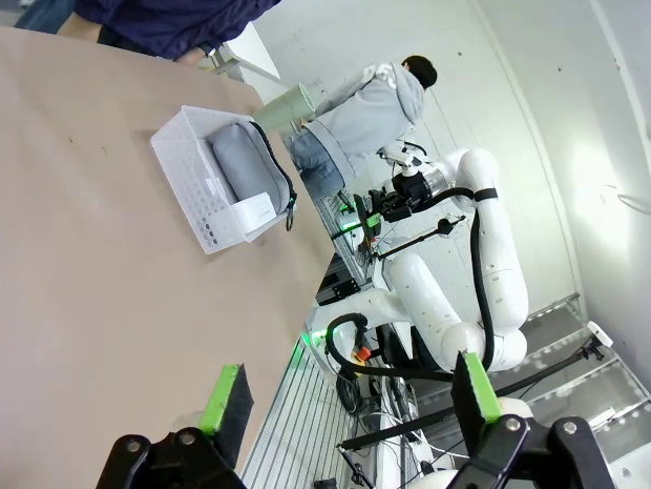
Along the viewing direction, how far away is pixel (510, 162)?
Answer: I'd say 278.2 cm.
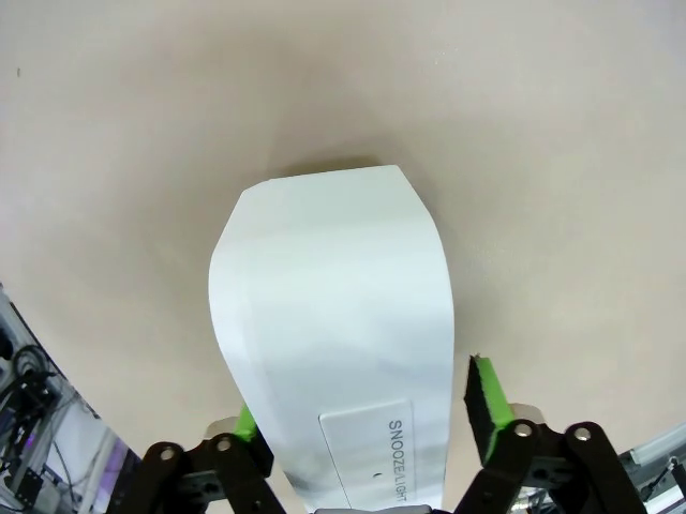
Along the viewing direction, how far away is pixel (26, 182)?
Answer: I'd say 12.2 cm.
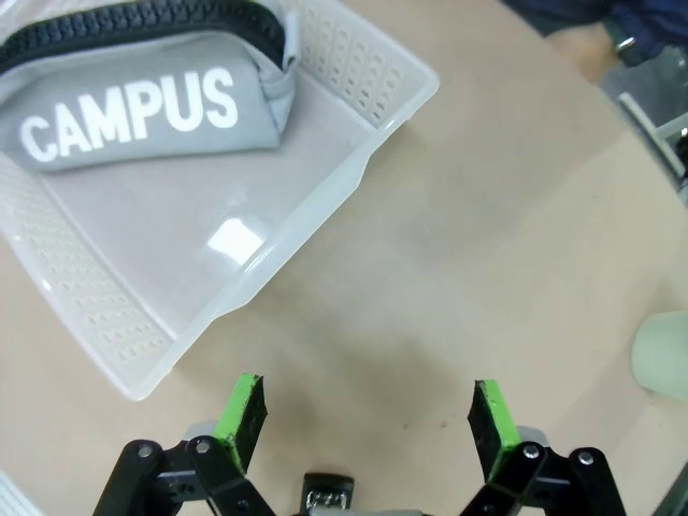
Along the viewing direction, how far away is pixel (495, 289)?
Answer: I'd say 24.5 cm.
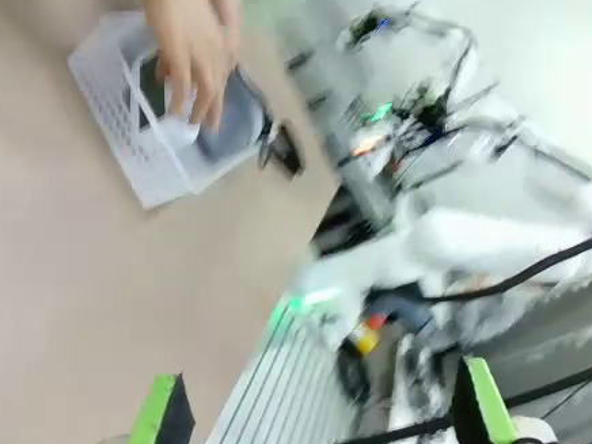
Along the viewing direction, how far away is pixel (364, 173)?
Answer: I'd say 195.4 cm.
